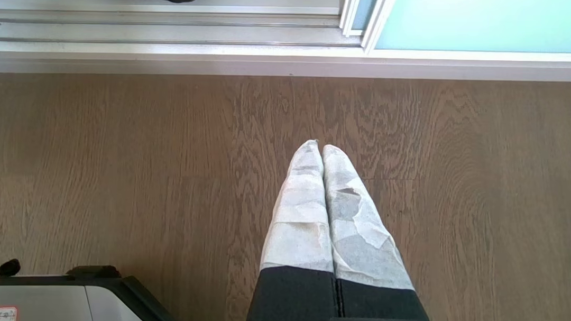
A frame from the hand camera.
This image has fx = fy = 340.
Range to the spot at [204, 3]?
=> 69.1 centimetres
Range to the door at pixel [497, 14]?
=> 55.7 centimetres
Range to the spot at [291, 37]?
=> 68.3 centimetres
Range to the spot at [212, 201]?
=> 67.8 centimetres
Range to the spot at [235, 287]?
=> 64.1 centimetres
